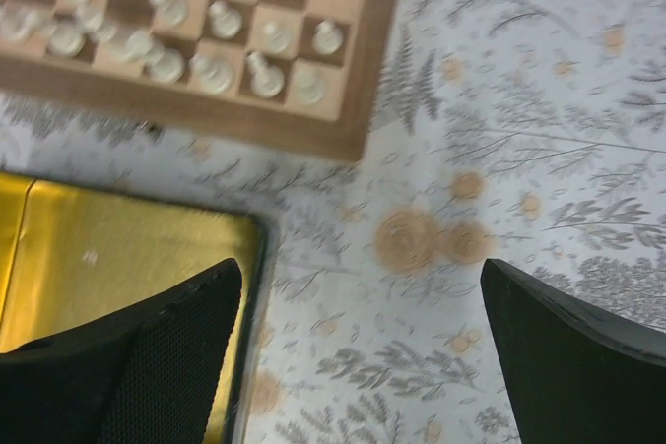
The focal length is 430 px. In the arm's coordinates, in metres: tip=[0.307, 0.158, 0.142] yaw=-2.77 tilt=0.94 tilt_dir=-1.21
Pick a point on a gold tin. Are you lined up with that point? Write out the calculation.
Gold tin: pixel (63, 251)
Spot straight below the gripper: (362, 256)
Error right in the image ≈ -0.198 m
Error up in the image ≈ 0.004 m
Image right, in the arm's axes = (cos(yaw), sin(yaw)) = (cos(-2.77), sin(-2.77)) = (-0.932, -0.363)
Image up, in the arm's axes = (-sin(yaw), cos(yaw)) = (0.363, -0.932)
Move = error right × image right + error up × image up = -0.198 × (-0.932, -0.363) + 0.004 × (0.363, -0.932) = (0.186, 0.068) m
New position = tip + move = (0.307, 0.158) + (0.186, 0.068) = (0.493, 0.226) m
Distance to move = √(0.186² + 0.068²) = 0.198 m
Lined up (within 0.02 m)? 0.198 ≥ 0.02, so no
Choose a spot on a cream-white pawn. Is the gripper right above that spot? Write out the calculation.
Cream-white pawn: pixel (226, 17)
Spot straight below the gripper: (362, 256)
Error right in the image ≈ -0.083 m
Error up in the image ≈ 0.149 m
Image right, in the arm's axes = (cos(yaw), sin(yaw)) = (cos(-2.77), sin(-2.77)) = (-0.932, -0.363)
Image up, in the arm's axes = (-sin(yaw), cos(yaw)) = (0.363, -0.932)
Move = error right × image right + error up × image up = -0.083 × (-0.932, -0.363) + 0.149 × (0.363, -0.932) = (0.131, -0.109) m
New position = tip + move = (0.307, 0.158) + (0.131, -0.109) = (0.438, 0.049) m
Distance to move = √(0.131² + (-0.109)²) = 0.170 m
Lined up (within 0.02 m)? 0.170 ≥ 0.02, so no
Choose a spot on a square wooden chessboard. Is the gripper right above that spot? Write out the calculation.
Square wooden chessboard: pixel (89, 81)
Spot straight below the gripper: (362, 256)
Error right in the image ≈ -0.170 m
Error up in the image ≈ 0.111 m
Image right, in the arm's axes = (cos(yaw), sin(yaw)) = (cos(-2.77), sin(-2.77)) = (-0.932, -0.363)
Image up, in the arm's axes = (-sin(yaw), cos(yaw)) = (0.363, -0.932)
Move = error right × image right + error up × image up = -0.170 × (-0.932, -0.363) + 0.111 × (0.363, -0.932) = (0.199, -0.042) m
New position = tip + move = (0.307, 0.158) + (0.199, -0.042) = (0.506, 0.116) m
Distance to move = √(0.199² + (-0.042)²) = 0.203 m
Lined up (within 0.02 m)? 0.203 ≥ 0.02, so no
